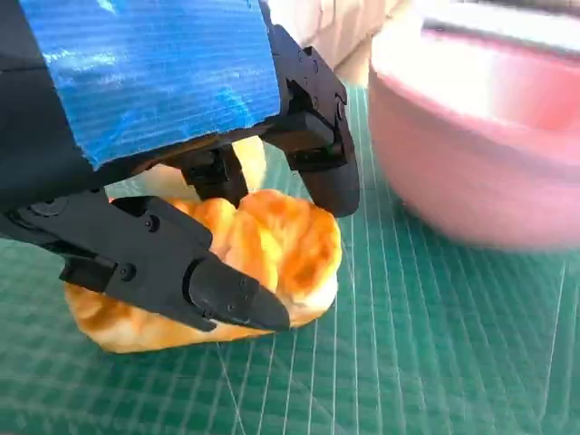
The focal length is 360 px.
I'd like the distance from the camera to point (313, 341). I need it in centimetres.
16.8cm.

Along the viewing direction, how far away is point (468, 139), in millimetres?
The camera is 158mm from point (468, 139).

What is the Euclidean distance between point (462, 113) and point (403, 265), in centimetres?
9.5cm

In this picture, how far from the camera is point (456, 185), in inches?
Roughly 7.0in.

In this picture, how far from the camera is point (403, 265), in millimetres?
Somewhere near 214mm.

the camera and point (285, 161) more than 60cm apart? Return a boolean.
false

